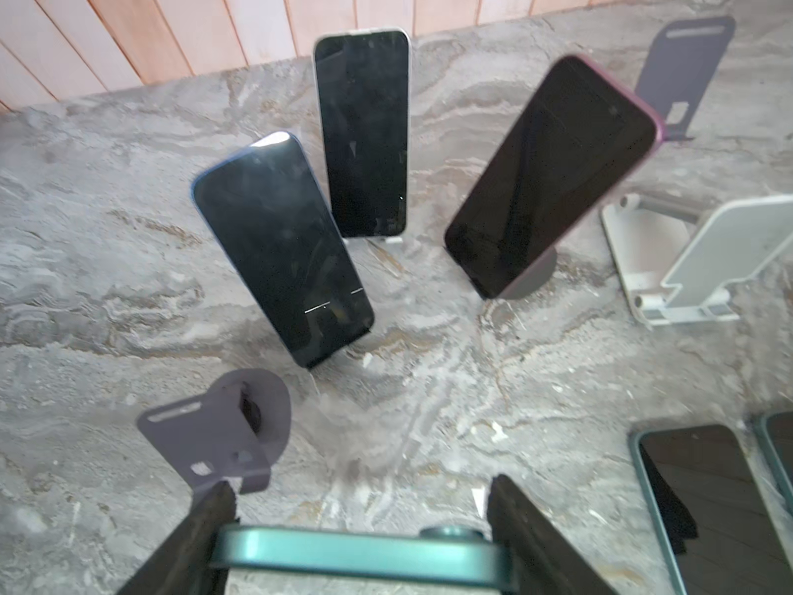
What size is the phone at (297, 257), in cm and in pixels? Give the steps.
True size ≈ 14.4 cm
Opposite edges: (235, 154), (349, 343)
Apparent size = √((349 − 235)² + (343 − 154)²) = 221 px
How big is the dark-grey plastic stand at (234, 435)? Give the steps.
True size ≈ 9.6 cm
Opposite edges: (172, 465), (290, 410)
Apparent size = √((290 − 172)² + (465 − 410)²) = 130 px
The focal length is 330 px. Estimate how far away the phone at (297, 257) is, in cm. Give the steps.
Depth = focal length × true size ÷ apparent size = 330 × 14.4 ÷ 221 = 21.5 cm
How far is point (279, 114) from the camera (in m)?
0.39
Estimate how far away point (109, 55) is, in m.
0.40
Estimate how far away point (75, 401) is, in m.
0.31
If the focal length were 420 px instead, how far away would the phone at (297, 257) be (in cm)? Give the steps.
Depth = focal length × true size ÷ apparent size = 420 × 14.4 ÷ 221 = 27.4 cm
